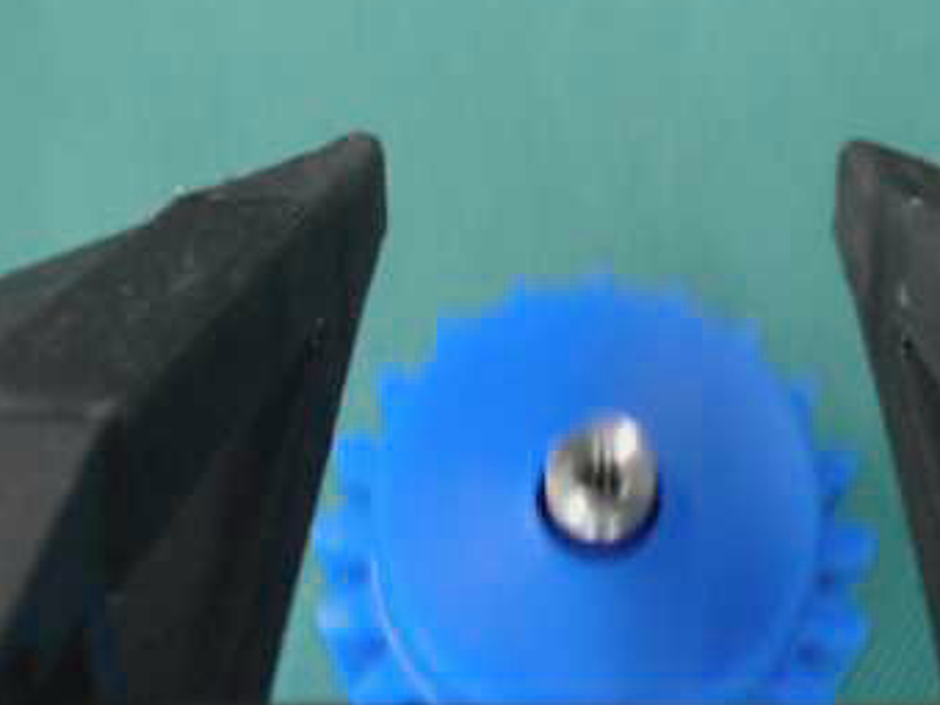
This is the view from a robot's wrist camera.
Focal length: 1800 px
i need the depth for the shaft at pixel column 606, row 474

19.3 cm.

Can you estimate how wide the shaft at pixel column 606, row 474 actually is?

1.2 cm.

